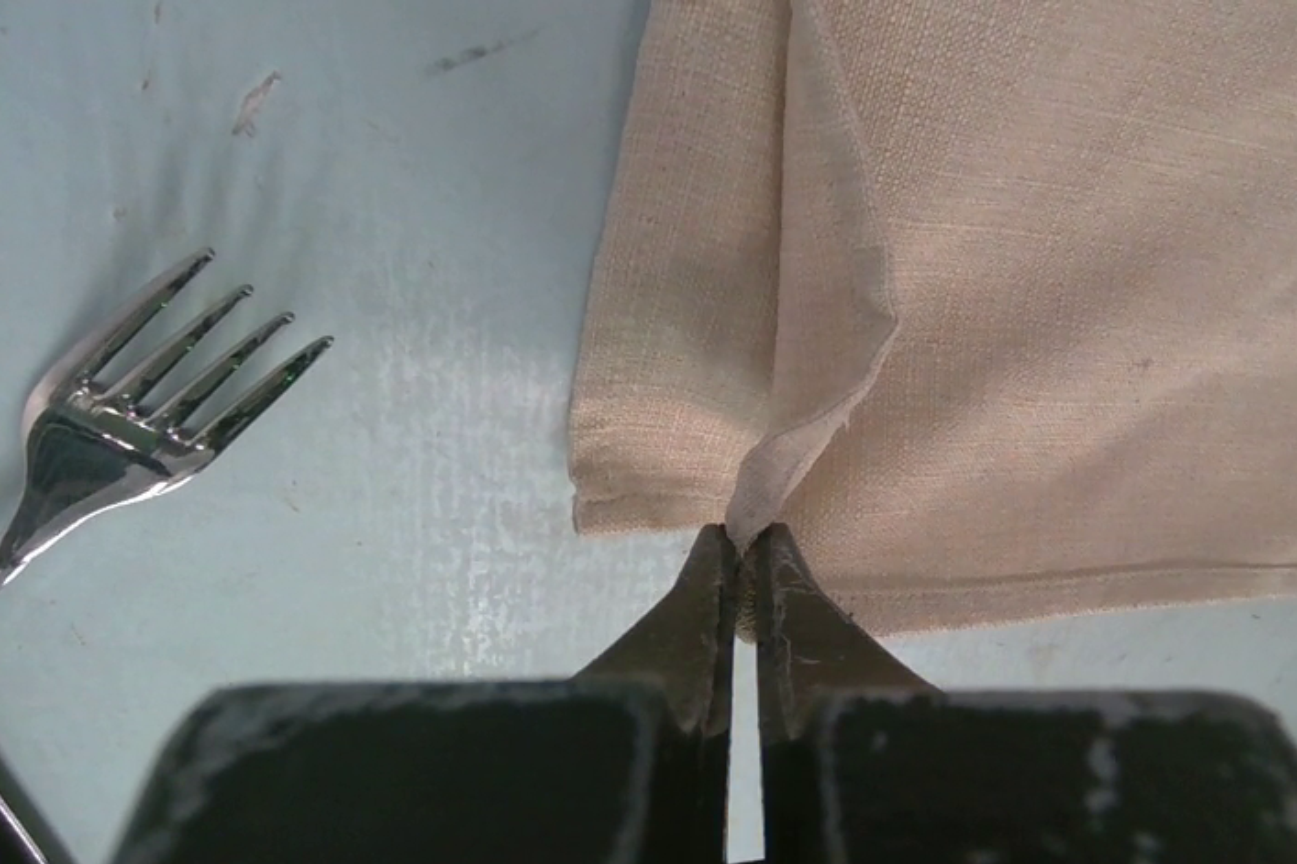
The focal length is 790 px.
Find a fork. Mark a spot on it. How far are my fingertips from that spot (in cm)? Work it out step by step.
Where the fingertips would meet: at (753, 538), depth ≈ 14.9 cm
Fork: at (118, 448), depth ≈ 13.6 cm
Ahead = object depth - fingertip depth = 13.6 - 14.9 = -1.3 cm
Right of the fingertips ≈ -11.1 cm
Down from the fingertips ≈ -1.7 cm
Distance = √(ahead² + right² + down²) = √((-1.3)² + (-11.1)² + (-1.7)²) = 11.3 cm
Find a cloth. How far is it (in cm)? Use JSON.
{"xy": [1063, 316], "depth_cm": 17.3}
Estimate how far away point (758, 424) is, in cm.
16.5
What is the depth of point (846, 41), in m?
0.130
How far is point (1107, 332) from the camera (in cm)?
17.9
